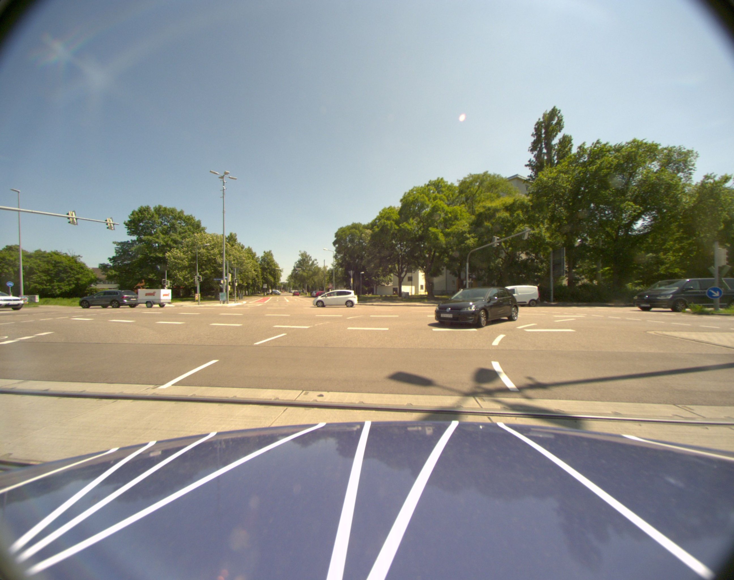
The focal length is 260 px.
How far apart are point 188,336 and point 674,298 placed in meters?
24.2

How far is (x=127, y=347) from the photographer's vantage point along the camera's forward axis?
7386 millimetres

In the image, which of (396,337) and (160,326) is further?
(160,326)

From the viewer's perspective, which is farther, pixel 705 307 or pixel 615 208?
pixel 615 208

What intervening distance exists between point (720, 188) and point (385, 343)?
1527 inches

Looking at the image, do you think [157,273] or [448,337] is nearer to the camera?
[448,337]

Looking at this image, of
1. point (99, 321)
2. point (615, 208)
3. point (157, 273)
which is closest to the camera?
point (99, 321)

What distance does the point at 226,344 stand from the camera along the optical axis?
25.2 feet

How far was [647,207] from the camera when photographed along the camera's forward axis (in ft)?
80.8

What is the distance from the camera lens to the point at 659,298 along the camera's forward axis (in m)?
15.3

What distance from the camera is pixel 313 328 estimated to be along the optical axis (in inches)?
399

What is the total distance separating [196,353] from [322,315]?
331 inches

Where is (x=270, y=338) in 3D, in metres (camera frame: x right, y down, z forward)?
(-3.18, 1.49, 8.34)

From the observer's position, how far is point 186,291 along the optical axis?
2565 inches

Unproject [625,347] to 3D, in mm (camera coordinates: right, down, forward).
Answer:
(6844, 1446, 6859)

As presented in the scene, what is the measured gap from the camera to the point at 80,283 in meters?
55.6

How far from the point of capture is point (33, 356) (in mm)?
6511

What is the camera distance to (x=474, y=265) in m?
27.3

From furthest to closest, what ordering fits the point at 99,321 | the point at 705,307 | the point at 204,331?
1. the point at 705,307
2. the point at 99,321
3. the point at 204,331

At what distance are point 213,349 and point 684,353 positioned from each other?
11887mm

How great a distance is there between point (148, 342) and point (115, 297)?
71.1 feet

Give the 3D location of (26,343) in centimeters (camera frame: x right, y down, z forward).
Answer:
(-1057, 157, 797)

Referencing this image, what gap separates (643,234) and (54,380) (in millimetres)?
41551
